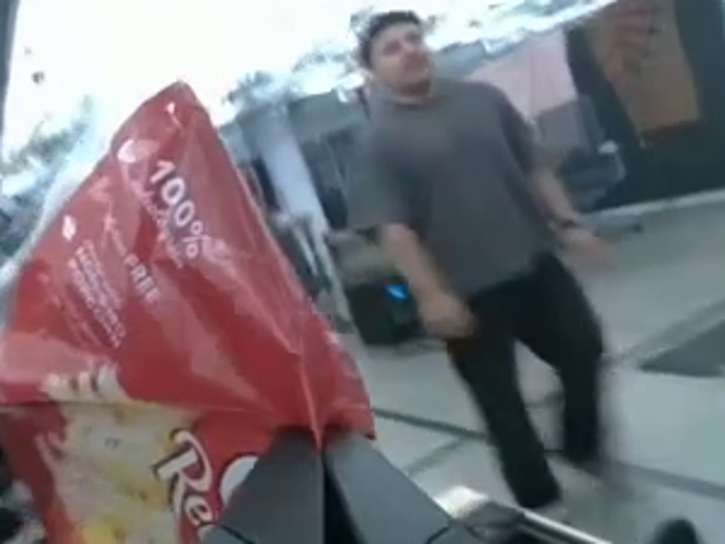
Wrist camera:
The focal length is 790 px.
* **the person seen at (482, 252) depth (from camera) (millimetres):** 2406
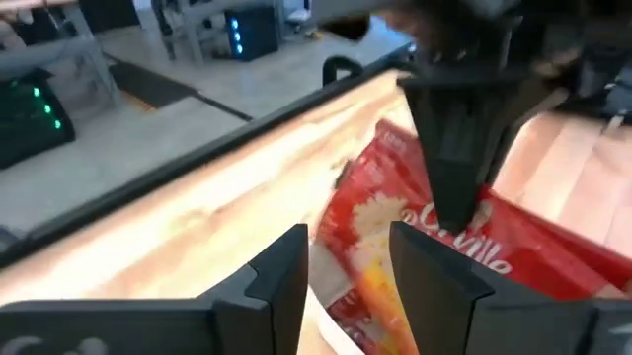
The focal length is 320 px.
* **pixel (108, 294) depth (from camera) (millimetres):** 358
